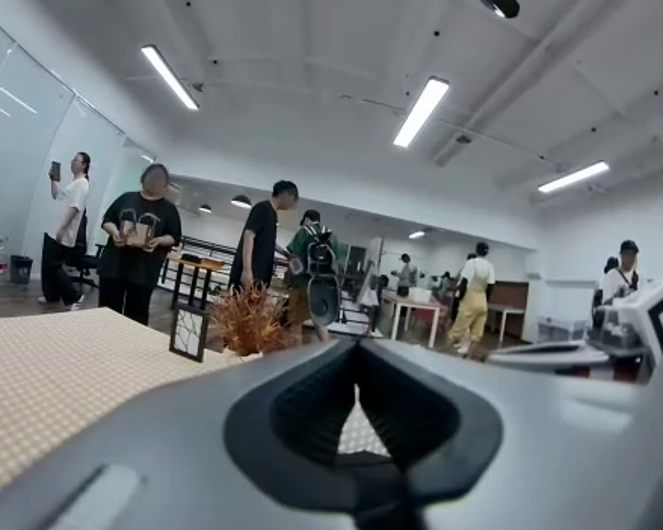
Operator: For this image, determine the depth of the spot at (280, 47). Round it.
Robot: approx. 208 cm
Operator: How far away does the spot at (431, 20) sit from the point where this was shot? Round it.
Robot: approx. 129 cm
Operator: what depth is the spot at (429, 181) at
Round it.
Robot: approx. 366 cm
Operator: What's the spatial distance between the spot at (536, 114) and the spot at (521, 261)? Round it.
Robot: approx. 353 cm
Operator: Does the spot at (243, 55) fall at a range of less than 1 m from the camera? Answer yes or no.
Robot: no
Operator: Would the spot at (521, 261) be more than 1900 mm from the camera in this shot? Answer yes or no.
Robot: yes
